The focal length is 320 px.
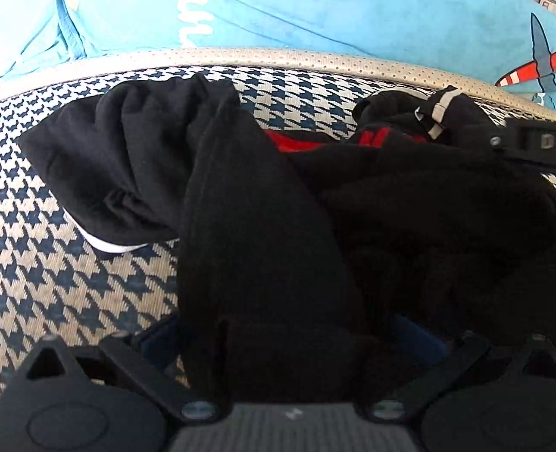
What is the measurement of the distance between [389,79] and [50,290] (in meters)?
0.357

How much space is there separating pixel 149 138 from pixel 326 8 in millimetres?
262

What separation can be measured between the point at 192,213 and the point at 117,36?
0.978ft

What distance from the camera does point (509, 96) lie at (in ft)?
1.059

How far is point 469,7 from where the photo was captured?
27.5cm

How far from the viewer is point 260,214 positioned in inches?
5.04

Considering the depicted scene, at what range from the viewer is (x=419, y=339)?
0.102 meters

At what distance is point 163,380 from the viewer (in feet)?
0.223

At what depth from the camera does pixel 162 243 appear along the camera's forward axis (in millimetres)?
175

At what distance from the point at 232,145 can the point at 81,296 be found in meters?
0.116

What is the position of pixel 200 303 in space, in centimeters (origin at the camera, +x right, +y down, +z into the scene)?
(-3.2, 3.1, 12.5)

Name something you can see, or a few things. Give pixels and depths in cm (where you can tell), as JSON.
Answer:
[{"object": "perforated grey piping", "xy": [269, 55], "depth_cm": 29.9}, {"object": "houndstooth mattress", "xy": [28, 270], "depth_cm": 15.5}, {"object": "black garment", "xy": [394, 218]}]

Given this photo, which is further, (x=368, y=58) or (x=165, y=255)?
(x=368, y=58)

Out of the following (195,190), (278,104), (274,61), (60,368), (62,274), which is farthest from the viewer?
(274,61)

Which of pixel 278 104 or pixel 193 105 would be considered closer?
pixel 193 105

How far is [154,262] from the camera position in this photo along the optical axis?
168 mm

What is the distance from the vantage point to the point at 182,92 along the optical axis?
0.558 feet

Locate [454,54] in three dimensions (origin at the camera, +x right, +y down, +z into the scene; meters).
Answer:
(0.216, -0.217, 0.313)
